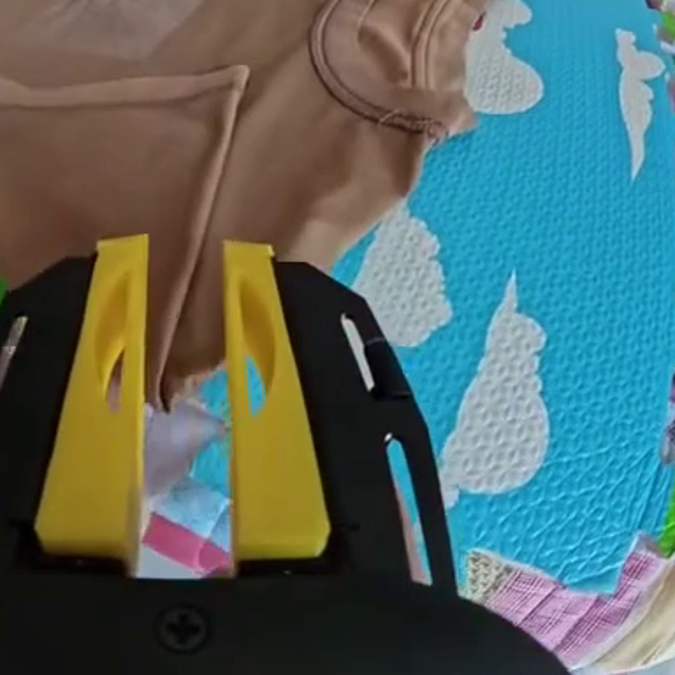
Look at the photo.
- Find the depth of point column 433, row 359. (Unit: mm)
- That's 288 mm.
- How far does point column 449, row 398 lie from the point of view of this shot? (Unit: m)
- Its depth is about 0.280 m.
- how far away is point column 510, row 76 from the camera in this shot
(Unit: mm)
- 378 mm.
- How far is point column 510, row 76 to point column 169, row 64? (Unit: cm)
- Roughly 29.8 cm.
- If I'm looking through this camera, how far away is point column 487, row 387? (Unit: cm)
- The camera is 28.2 cm from point column 487, row 387.
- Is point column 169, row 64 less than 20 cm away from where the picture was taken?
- No.
